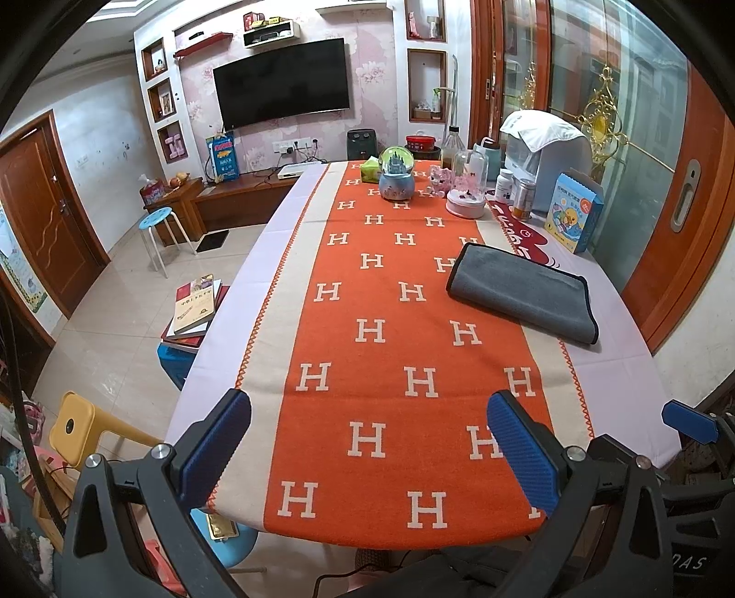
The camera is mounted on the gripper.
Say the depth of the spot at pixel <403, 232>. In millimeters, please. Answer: 643 mm
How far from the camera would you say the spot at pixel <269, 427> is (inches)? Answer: 13.5 in
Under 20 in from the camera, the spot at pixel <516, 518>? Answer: Yes
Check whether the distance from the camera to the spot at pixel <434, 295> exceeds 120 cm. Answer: No
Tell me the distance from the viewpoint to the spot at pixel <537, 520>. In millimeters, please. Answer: 225 mm
